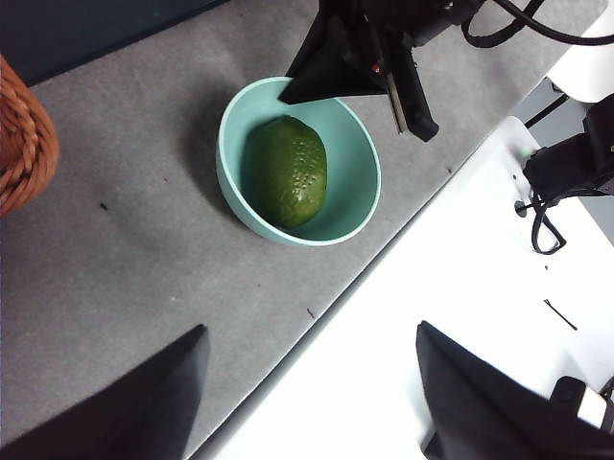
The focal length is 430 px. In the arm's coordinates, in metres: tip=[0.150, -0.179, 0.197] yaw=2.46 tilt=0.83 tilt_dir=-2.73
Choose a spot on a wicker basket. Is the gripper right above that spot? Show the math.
Wicker basket: at (21, 144)
Where the gripper would land: (190, 367)
Error right in the picture: about -0.102 m
Error up in the picture: about 0.097 m
Picture right, in the arm's axes = (cos(yaw), sin(yaw)) = (cos(2.46), sin(2.46)) = (-0.777, 0.630)
Picture up, in the arm's axes = (-sin(yaw), cos(yaw)) = (-0.630, -0.777)
Move = error right * picture right + error up * picture up = -0.102 * (-0.777, 0.630) + 0.097 * (-0.630, -0.777) = (0.018, -0.140) m
New position = tip + move = (0.150, -0.179) + (0.018, -0.140) = (0.168, -0.319) m
Length of the move = sqrt(0.018^2 + (-0.140)^2) = 0.141 m
Lined up (within 0.02 m)? 0.141 >= 0.02, so no
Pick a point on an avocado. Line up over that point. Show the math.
Avocado: at (289, 172)
Where the gripper would land: (190, 367)
Error right in the picture: about 0.039 m
Error up in the picture: about 0.117 m
Picture right, in the arm's axes = (cos(yaw), sin(yaw)) = (cos(2.46), sin(2.46)) = (-0.777, 0.630)
Picture up, in the arm's axes = (-sin(yaw), cos(yaw)) = (-0.630, -0.777)
Move = error right * picture right + error up * picture up = 0.039 * (-0.777, 0.630) + 0.117 * (-0.630, -0.777) = (-0.104, -0.066) m
New position = tip + move = (0.150, -0.179) + (-0.104, -0.066) = (0.046, -0.245) m
Length of the move = sqrt((-0.104)^2 + (-0.066)^2) = 0.123 m
Lined up before the move (within 0.02 m)? 0.123 >= 0.02, so no
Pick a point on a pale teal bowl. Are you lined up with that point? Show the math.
Pale teal bowl: at (227, 187)
Where the gripper would land: (190, 367)
Error right in the picture: about 0.002 m
Error up in the picture: about 0.102 m
Picture right, in the arm's axes = (cos(yaw), sin(yaw)) = (cos(2.46), sin(2.46)) = (-0.777, 0.630)
Picture up, in the arm's axes = (-sin(yaw), cos(yaw)) = (-0.630, -0.777)
Move = error right * picture right + error up * picture up = 0.002 * (-0.777, 0.630) + 0.102 * (-0.630, -0.777) = (-0.066, -0.078) m
New position = tip + move = (0.150, -0.179) + (-0.066, -0.078) = (0.084, -0.257) m
Length of the move = sqrt((-0.066)^2 + (-0.078)^2) = 0.102 m
Lined up (within 0.02 m)? 0.102 >= 0.02, so no
